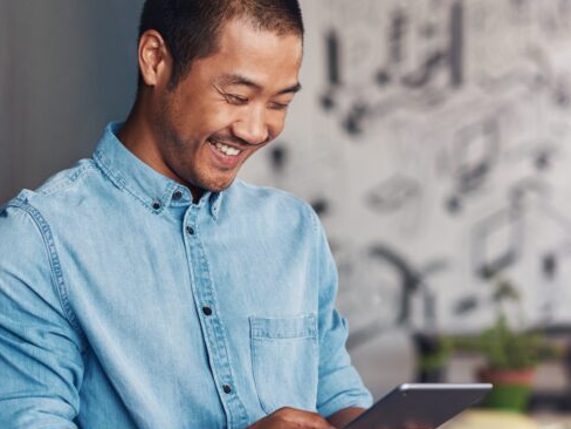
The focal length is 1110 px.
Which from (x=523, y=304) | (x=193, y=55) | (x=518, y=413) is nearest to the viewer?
(x=193, y=55)

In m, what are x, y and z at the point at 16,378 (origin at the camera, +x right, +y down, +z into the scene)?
(-0.33, 0.20, 1.35)

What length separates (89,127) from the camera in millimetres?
2085

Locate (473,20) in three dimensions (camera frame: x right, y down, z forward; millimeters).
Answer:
(1411, -1455, 8396)

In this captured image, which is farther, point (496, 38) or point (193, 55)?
point (496, 38)

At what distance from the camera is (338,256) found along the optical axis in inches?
327

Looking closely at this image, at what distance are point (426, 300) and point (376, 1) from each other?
2.27 meters

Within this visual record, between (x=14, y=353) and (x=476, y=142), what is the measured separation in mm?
7251

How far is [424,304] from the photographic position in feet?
27.2

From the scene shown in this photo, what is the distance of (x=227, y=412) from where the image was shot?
1.42 metres

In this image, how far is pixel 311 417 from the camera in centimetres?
127

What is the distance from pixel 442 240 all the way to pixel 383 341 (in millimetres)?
875

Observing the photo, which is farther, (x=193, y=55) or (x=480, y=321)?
(x=480, y=321)

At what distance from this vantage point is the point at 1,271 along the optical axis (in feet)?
4.42

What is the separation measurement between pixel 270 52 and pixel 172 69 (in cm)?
14

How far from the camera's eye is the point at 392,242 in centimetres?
836

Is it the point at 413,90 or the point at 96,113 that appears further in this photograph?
the point at 413,90

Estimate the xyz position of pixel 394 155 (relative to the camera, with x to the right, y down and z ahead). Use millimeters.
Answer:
(824, -445, 8399)

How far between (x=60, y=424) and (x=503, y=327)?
2.97 meters

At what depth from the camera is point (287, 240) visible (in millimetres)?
1623

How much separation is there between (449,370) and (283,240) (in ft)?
21.4

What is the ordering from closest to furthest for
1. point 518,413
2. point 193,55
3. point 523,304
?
point 193,55
point 518,413
point 523,304

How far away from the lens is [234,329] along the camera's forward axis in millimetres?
1480
